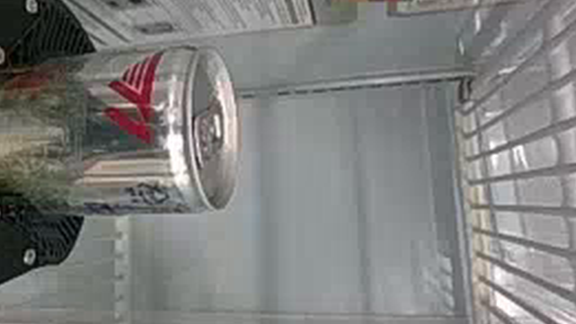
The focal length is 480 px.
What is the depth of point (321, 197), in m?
0.39
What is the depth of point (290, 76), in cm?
34.0
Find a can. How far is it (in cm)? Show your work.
Pixel: (96, 133)
Endpoints: (37, 67), (41, 208)
Apparent size = sqrt((41 - 37)^2 + (208 - 67)^2) = 141 px
True size ≈ 4.0 cm
Distance = focal length * true size / apparent size = 480 * 4.0 / 141 = 13.6 cm
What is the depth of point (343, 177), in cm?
38.9
